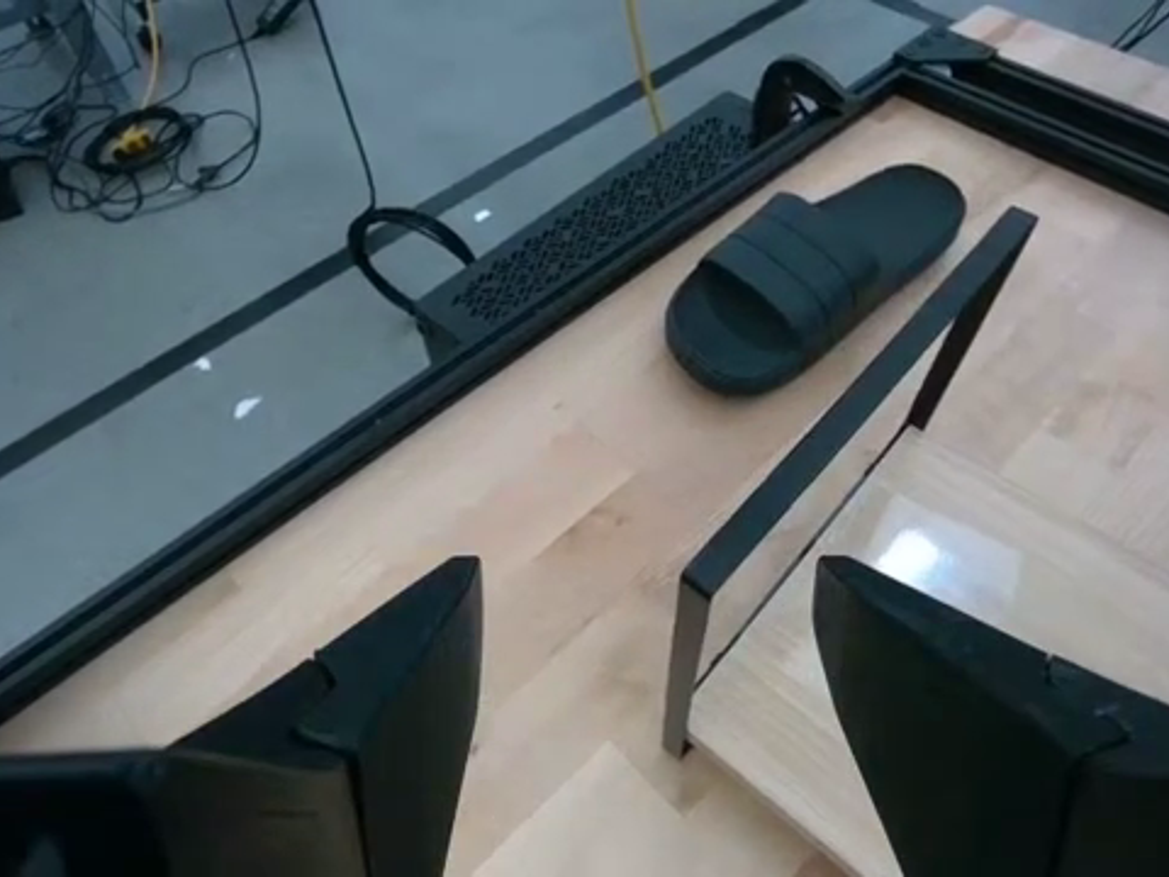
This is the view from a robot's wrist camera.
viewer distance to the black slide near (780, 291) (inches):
17.9
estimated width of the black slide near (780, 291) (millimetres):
90
